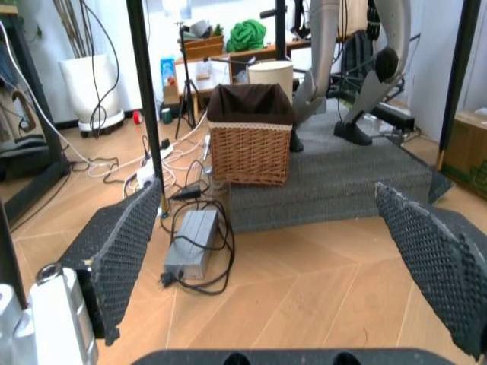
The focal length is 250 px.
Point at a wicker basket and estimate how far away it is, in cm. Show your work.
Location: (249, 151)
Opposite edges: (210, 150), (288, 155)
Size in pixels = √((288 − 210)² + (155 − 150)²) = 78 px
Actual size ≈ 29.3 cm
Depth = focal length × actual size ÷ size in pixels = 250 × 29.3 ÷ 78 = 93.9 cm
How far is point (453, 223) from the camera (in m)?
0.085
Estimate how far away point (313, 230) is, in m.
0.940
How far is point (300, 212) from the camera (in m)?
0.953
